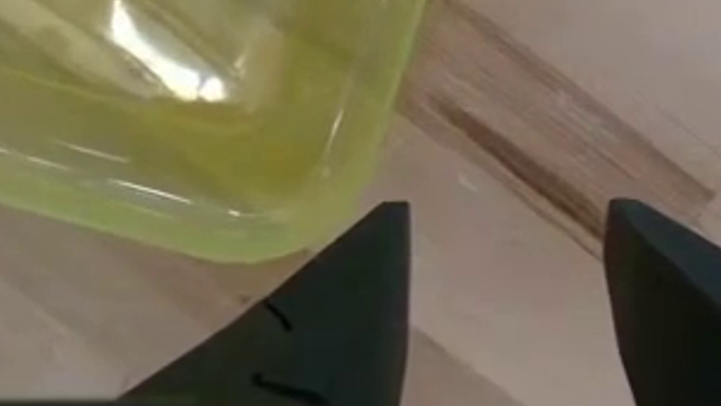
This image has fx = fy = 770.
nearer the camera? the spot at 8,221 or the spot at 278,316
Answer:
the spot at 278,316
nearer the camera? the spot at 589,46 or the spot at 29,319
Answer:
the spot at 589,46
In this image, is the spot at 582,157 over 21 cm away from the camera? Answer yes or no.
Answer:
no
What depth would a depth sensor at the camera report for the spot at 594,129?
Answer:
about 15.3 cm
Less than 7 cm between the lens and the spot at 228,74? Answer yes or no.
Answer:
no
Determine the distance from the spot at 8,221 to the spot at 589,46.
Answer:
about 12.6 cm
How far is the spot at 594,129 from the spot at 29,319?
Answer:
about 12.4 cm
